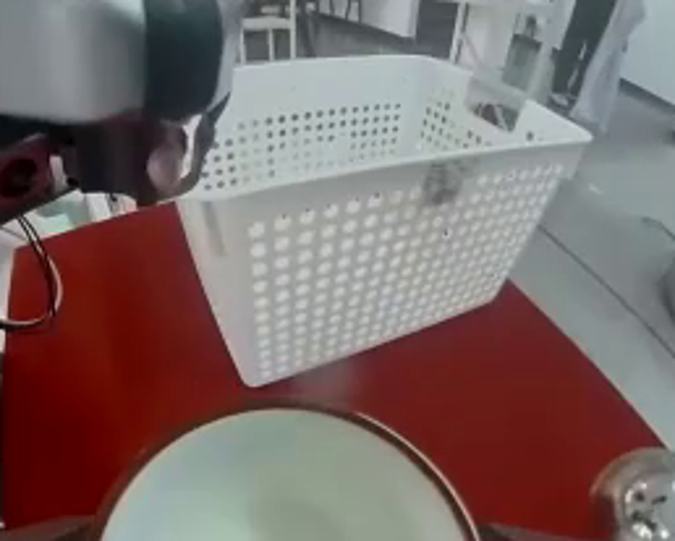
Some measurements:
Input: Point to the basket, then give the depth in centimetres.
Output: (372, 207), 26.3 centimeters
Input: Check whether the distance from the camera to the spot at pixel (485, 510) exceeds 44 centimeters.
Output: No
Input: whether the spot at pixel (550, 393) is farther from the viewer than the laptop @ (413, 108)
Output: Laptop not visible
